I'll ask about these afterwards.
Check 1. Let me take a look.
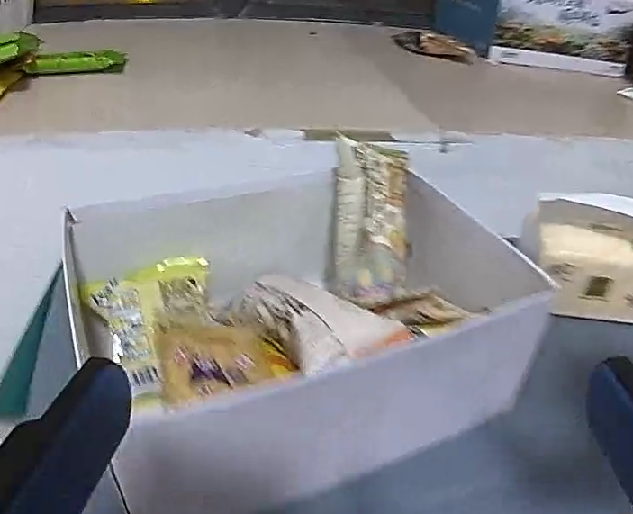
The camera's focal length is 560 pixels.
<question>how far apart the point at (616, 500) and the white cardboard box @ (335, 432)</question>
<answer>Straight line: 215 mm.</answer>
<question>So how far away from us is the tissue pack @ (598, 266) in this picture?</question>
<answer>The camera is 458 mm from the tissue pack @ (598, 266).</answer>
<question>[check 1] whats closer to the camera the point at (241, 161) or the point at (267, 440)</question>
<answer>That's the point at (267, 440).</answer>
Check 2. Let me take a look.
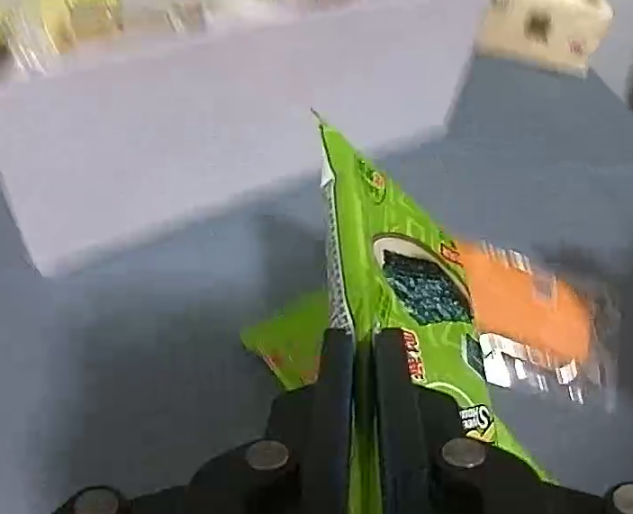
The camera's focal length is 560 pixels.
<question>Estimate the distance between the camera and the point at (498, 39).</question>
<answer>Somewhere near 441 mm.</answer>
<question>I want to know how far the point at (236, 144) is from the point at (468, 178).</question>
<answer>My estimate is 160 mm.</answer>
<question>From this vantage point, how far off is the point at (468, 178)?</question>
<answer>About 350 mm from the camera.</answer>
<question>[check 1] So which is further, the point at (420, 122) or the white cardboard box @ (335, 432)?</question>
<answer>The farther one is the point at (420, 122).</answer>
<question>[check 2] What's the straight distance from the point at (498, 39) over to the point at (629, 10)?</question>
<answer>Looks like 385 mm.</answer>
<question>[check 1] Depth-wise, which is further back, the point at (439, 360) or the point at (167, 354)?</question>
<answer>Looks like the point at (167, 354).</answer>
